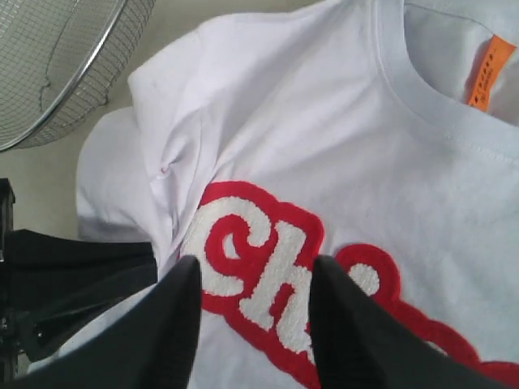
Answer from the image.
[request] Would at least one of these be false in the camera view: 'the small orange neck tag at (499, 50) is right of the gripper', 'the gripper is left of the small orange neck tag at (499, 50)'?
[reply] No.
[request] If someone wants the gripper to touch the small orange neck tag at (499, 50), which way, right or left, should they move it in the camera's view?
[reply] Right.
